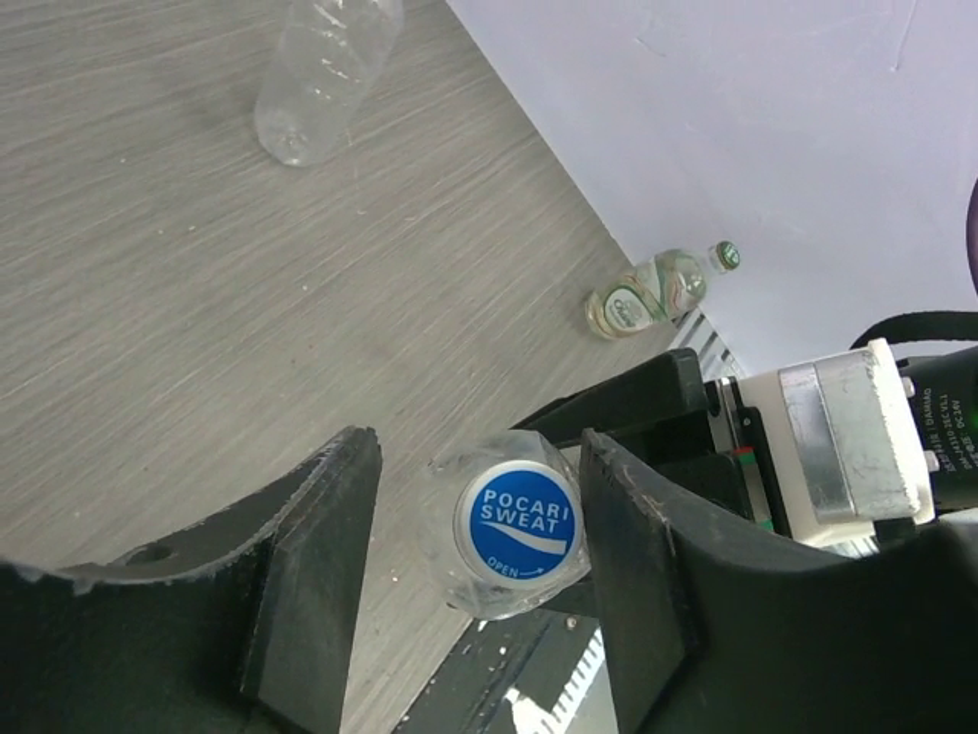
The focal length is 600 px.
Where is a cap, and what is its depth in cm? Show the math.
Location: (517, 513)
Opposite edges: (518, 461), (518, 587)
Apparent span = 587 - 461 = 126 px
Actual span: about 2.9 cm
Distance = focal length * actual span / apparent span = 600 * 2.9 / 126 = 13.8 cm
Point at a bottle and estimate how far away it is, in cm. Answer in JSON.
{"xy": [338, 42], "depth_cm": 39.7}
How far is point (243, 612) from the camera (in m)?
0.068
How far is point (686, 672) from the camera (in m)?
0.072
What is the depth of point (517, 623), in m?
0.501
